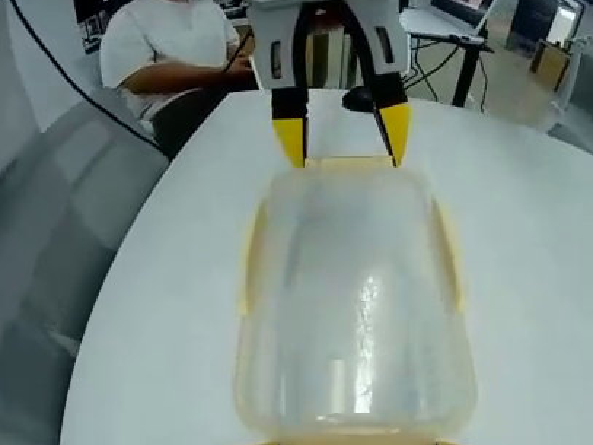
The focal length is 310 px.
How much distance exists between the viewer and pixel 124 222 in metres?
0.38

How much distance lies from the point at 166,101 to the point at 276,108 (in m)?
0.80

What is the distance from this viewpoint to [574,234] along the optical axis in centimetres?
29.6

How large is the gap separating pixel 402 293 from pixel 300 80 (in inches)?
6.26

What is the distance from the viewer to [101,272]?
33.6 cm

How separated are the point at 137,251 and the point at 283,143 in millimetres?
227

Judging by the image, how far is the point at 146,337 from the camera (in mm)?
253

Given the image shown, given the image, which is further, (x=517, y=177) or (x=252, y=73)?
(x=252, y=73)

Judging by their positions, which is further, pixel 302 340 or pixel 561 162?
pixel 561 162

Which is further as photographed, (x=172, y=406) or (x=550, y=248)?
(x=550, y=248)

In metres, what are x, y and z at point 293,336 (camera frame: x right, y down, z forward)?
(-0.003, 0.071, 0.184)

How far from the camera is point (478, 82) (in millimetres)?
2425

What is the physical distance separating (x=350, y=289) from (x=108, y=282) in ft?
0.91

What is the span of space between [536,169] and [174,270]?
0.55m

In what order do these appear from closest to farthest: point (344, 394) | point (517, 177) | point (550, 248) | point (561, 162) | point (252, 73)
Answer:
1. point (344, 394)
2. point (550, 248)
3. point (517, 177)
4. point (561, 162)
5. point (252, 73)

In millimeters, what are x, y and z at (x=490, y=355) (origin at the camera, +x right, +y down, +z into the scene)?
(167, 109, 207)

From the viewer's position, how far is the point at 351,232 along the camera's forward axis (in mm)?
228

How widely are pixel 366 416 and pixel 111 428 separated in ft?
0.76

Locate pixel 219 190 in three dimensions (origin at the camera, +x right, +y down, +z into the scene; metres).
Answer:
(-0.098, -0.043, 0.381)

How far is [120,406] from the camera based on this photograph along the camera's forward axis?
0.21m

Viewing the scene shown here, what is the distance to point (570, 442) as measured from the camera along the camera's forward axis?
0.13 meters

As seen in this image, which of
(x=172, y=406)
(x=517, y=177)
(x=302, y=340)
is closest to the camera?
(x=302, y=340)

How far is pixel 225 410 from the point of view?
0.667 ft
